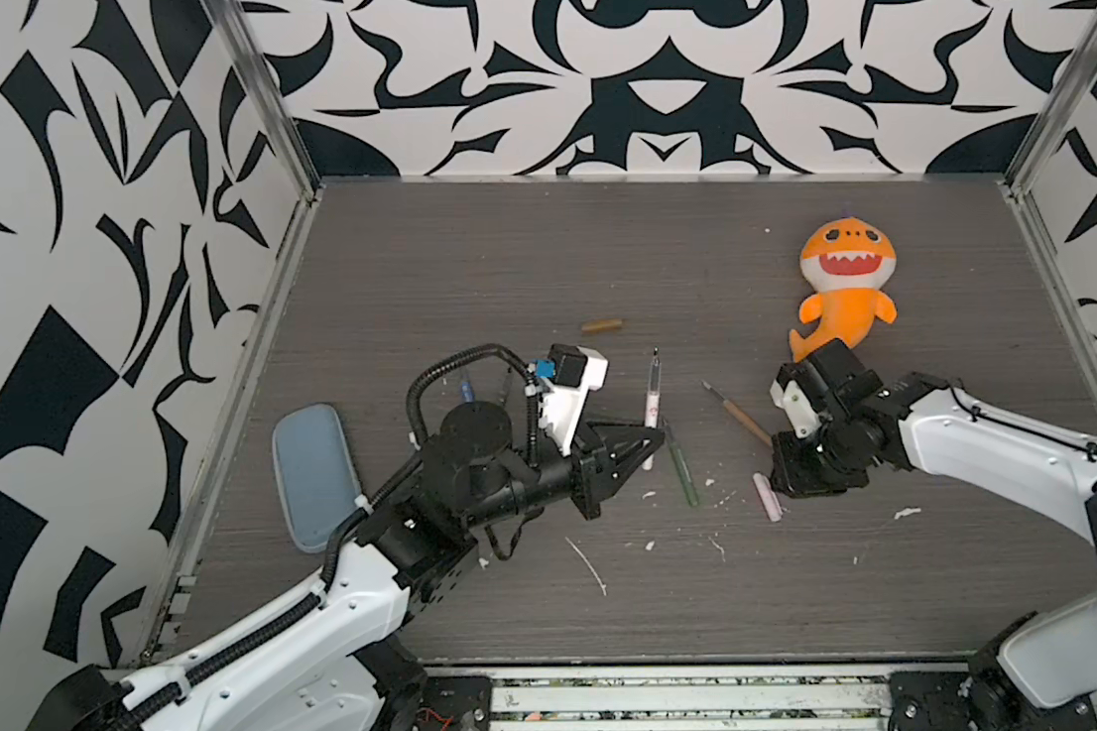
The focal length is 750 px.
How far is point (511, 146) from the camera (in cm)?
124.3
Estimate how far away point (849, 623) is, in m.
0.813
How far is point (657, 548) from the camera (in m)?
0.866
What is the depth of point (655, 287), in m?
1.113
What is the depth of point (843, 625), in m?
0.813
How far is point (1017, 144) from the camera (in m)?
1.252
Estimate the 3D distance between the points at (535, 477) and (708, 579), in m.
0.307
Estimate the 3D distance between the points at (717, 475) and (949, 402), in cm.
36.5
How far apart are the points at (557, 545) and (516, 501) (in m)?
0.256
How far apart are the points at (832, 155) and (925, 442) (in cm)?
73.7
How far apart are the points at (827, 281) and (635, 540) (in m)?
0.433
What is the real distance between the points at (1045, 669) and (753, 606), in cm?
29.9
